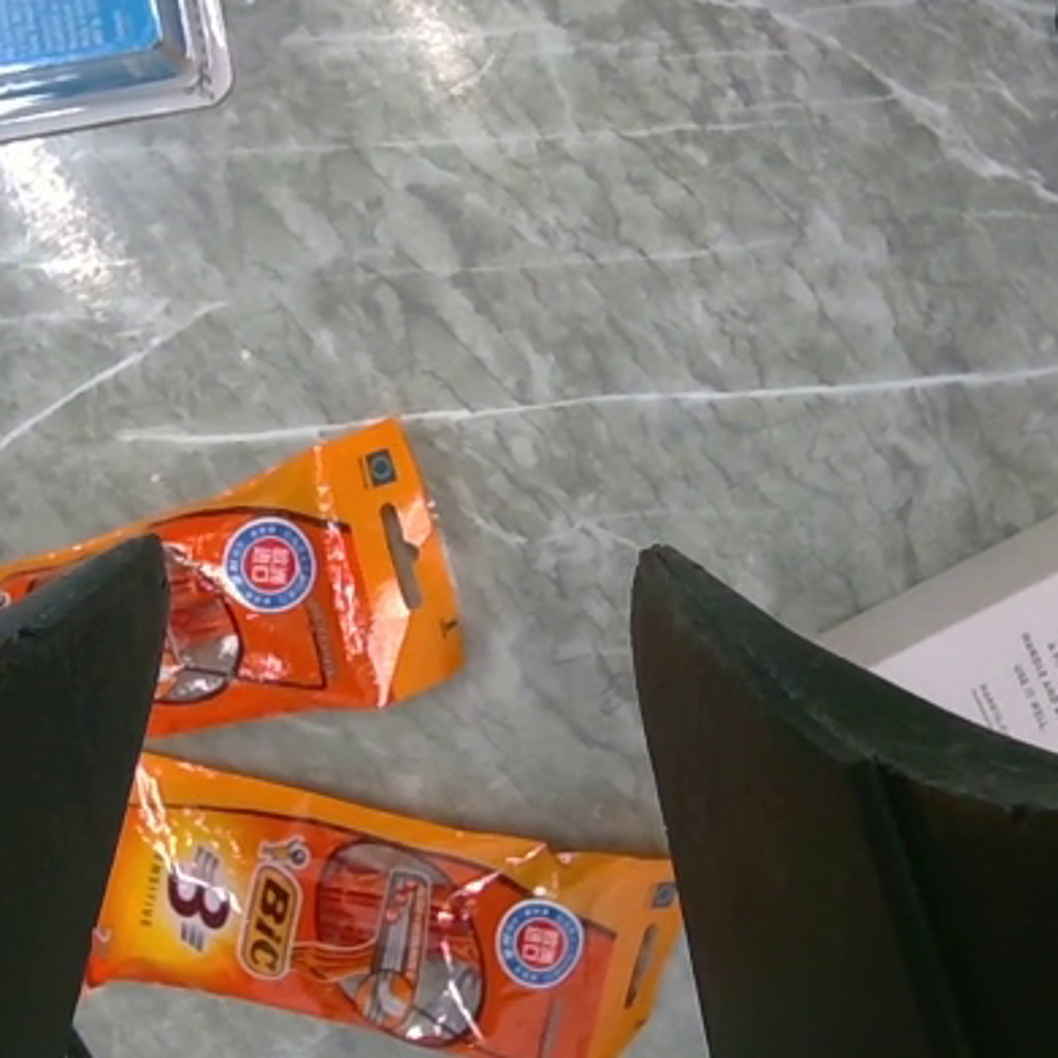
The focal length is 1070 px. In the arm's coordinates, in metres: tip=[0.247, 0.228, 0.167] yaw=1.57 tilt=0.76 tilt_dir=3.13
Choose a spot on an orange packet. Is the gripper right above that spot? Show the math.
Orange packet: at (507, 953)
Spot straight below the gripper: (410, 443)
Offset right in the image ~ 0.028 m
Offset up in the image ~ -0.147 m
Image right, in the arm's axes = (cos(yaw), sin(yaw)) = (cos(1.57), sin(1.57)) = (0.001, 1.000)
Image up, in the arm's axes = (-sin(yaw), cos(yaw)) = (-1.000, 0.001)
Move = offset right * image right + offset up * image up = 0.028 * (0.001, 1.000) + (-0.147) * (-1.000, 0.001) = (0.147, 0.028) m
New position = tip + move = (0.247, 0.228) + (0.147, 0.028) = (0.394, 0.256) m
Distance to move = sqrt(0.147**2 + 0.028**2) = 0.150 m
Lined up (within 0.02 m)? 0.150 >= 0.02, so no
